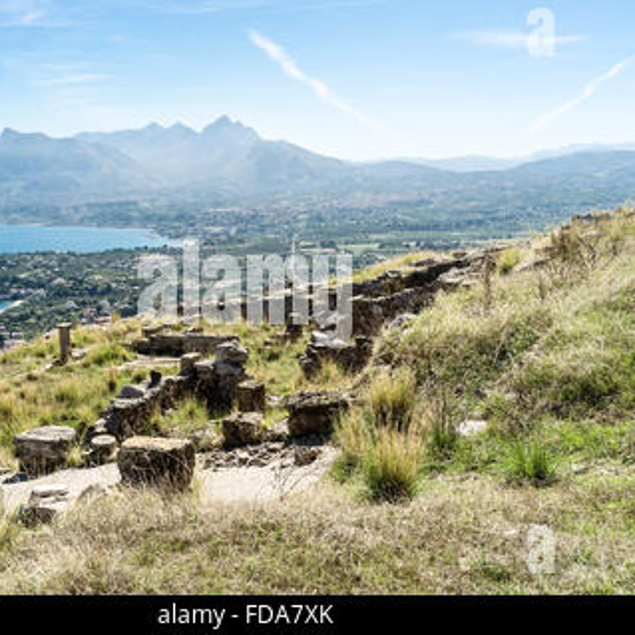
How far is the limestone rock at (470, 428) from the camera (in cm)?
703.1
